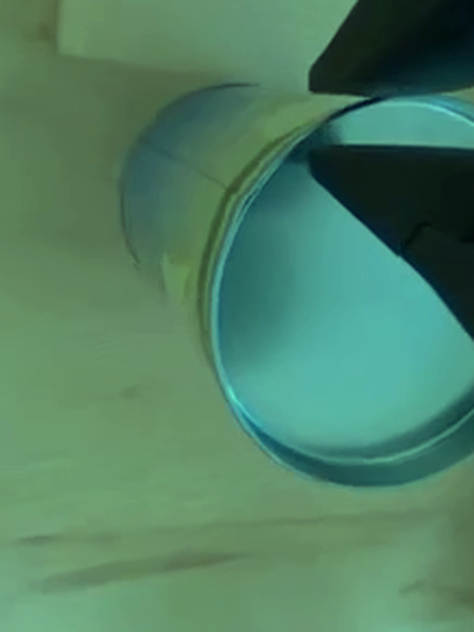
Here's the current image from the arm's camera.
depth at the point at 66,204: 7.4 inches
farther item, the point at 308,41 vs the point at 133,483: The point at 133,483
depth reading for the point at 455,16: 2.6 inches
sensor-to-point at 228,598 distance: 9.7 inches
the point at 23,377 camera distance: 7.9 inches
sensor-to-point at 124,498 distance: 8.8 inches
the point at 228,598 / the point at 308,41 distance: 7.0 inches
